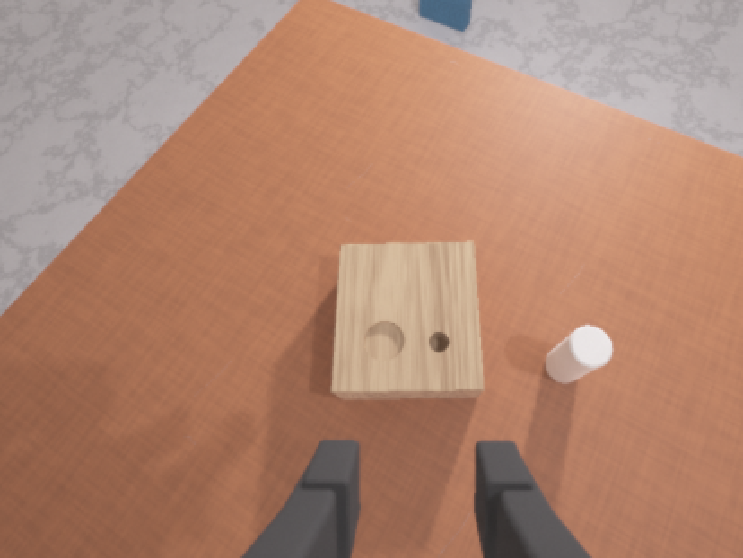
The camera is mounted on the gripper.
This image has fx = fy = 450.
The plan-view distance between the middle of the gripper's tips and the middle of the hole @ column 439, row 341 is 7.5 centimetres.
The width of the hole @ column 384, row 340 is 2.7 centimetres.
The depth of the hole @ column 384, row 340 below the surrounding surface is 0.4 centimetres.
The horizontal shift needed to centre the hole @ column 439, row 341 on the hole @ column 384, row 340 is 3.7 centimetres.
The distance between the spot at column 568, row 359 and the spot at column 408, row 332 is 10.5 centimetres.
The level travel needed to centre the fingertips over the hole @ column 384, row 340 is 8.0 centimetres.
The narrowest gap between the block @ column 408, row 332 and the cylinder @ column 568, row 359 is 5.2 centimetres.
